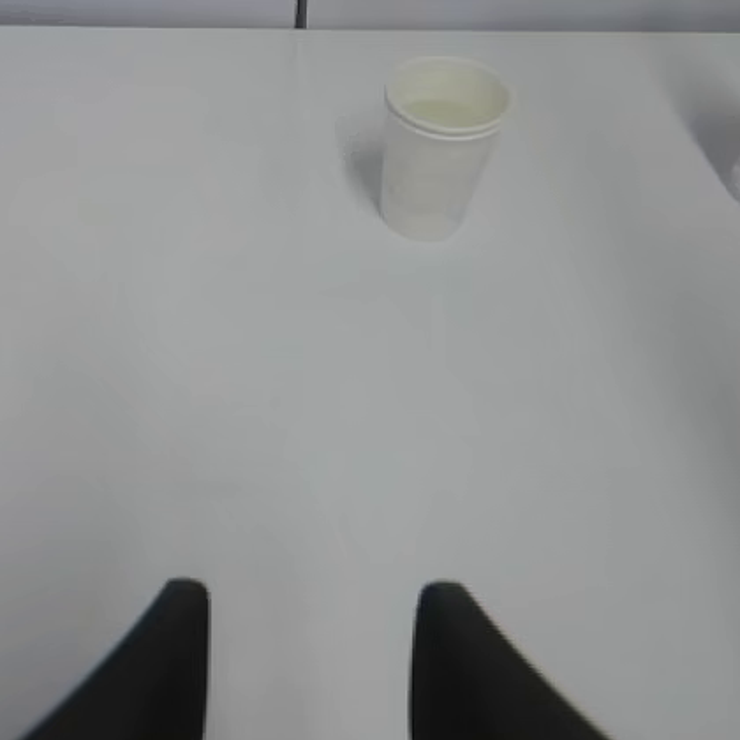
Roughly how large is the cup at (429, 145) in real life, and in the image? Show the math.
Actual size: about 10.3 cm
Edges: (397, 230), (462, 59)
Size in pixels = sqrt((462 - 397)^2 + (230 - 59)^2) = 183 px
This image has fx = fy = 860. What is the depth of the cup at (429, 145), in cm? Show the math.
Distance from the camera = focal length * actual size / size in pixels = 860 * 10.3 / 183 = 48.4 cm
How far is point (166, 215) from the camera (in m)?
0.526
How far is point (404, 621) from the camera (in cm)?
36.8
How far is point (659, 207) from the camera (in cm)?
56.5
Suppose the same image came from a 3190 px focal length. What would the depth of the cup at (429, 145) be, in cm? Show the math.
Distance from the camera = focal length * actual size / size in pixels = 3190 * 10.3 / 183 = 179.5 cm
